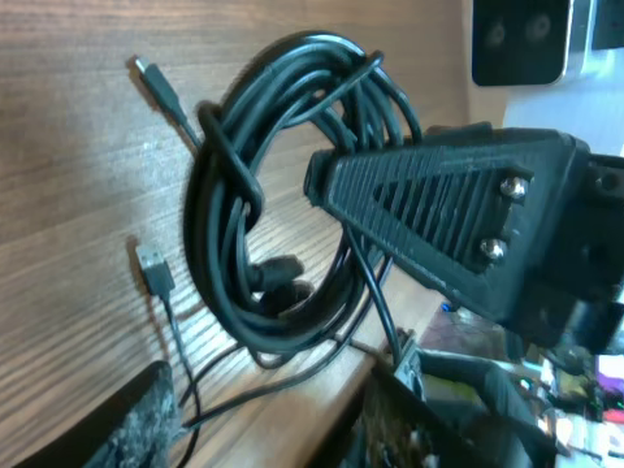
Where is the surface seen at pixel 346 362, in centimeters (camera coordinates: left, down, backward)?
(-3.3, 12.4, -41.2)

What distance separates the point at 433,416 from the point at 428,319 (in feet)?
1.82

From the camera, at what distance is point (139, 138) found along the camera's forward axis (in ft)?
0.71

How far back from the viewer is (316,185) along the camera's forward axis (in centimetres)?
13.2

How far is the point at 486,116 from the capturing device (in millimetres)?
840

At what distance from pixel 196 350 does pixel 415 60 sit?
0.45m

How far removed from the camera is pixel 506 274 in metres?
0.15

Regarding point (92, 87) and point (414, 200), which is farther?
point (92, 87)

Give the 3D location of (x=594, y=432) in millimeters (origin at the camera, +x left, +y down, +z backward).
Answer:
(-1116, 786, -1753)

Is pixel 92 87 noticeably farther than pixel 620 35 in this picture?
Yes

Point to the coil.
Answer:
(247,222)

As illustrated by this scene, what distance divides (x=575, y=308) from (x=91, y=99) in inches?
8.44

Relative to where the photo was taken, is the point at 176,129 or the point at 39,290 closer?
the point at 39,290

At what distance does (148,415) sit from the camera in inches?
2.88

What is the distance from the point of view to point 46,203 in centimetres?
17.7

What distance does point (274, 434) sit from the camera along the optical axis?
0.32 m

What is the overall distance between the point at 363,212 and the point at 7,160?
0.15 metres

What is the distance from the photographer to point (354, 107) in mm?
122
